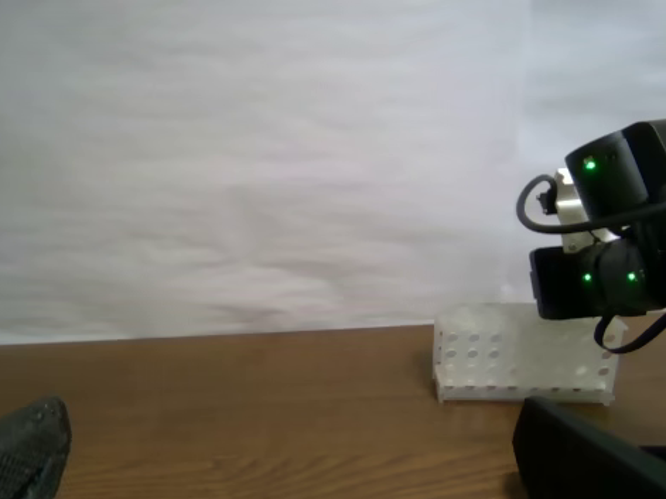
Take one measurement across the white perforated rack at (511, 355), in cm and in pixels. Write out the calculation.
Actual span: about 18.3 cm
Opposite edges: (433, 351), (614, 354)
Span in the image = sqrt((614 - 433)^2 + (354 - 351)^2) = 181 px
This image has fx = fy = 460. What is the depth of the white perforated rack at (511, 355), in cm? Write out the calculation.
Depth = focal length * actual span / span in the image = 460 * 18.3 / 181 = 46.5 cm
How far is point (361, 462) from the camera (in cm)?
42.6
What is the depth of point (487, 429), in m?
0.46
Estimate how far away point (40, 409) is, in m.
0.09
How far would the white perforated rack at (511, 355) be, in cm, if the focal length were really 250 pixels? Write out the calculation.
Depth = focal length * actual span / span in the image = 250 * 18.3 / 181 = 25.3 cm
